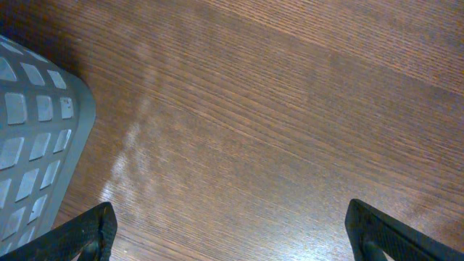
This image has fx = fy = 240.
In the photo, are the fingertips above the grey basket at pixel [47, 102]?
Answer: No.
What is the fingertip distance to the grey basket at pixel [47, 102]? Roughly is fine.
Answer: Right now, the grey basket is 7 inches from the gripper tips.
